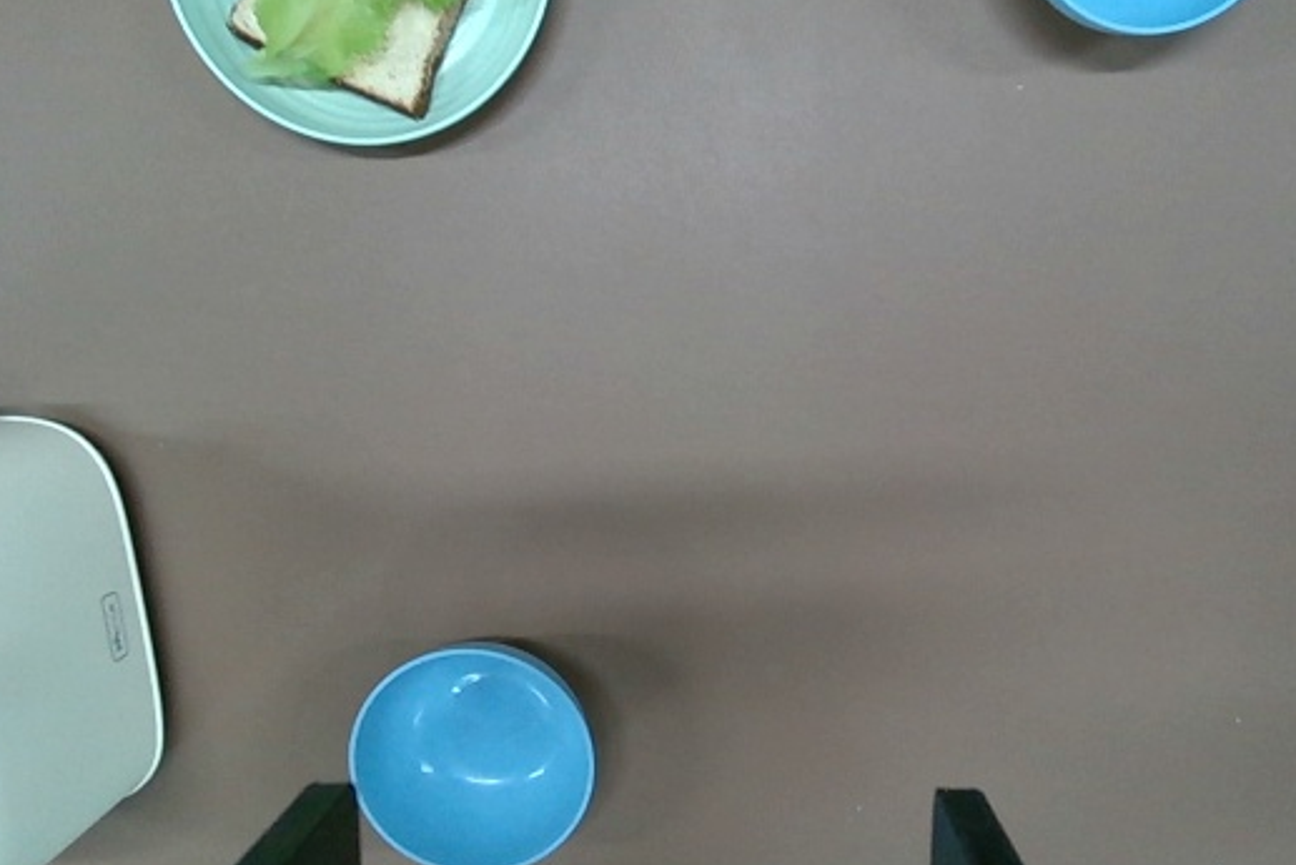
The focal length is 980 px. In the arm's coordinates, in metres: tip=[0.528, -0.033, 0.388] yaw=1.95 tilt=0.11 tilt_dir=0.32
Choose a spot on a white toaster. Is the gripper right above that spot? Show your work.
White toaster: pixel (3, 660)
Where the gripper would land: (698, 413)
Offset right in the image: about -0.322 m
Offset up in the image: about -0.088 m
Image right, in the arm's axes = (cos(yaw), sin(yaw)) = (cos(1.95), sin(1.95)) = (-0.370, 0.929)
Image up, in the arm's axes = (-sin(yaw), cos(yaw)) = (-0.929, -0.370)
Move = offset right * image right + offset up * image up = -0.322 * (-0.370, 0.929) + (-0.088) * (-0.929, -0.370) = (0.201, -0.267) m
New position = tip + move = (0.528, -0.033) + (0.201, -0.267) = (0.729, -0.300) m
Distance to move = sqrt(0.201^2 + (-0.267)^2) = 0.334 m
Lined up (within 0.02 m)? 0.334 >= 0.02, so no
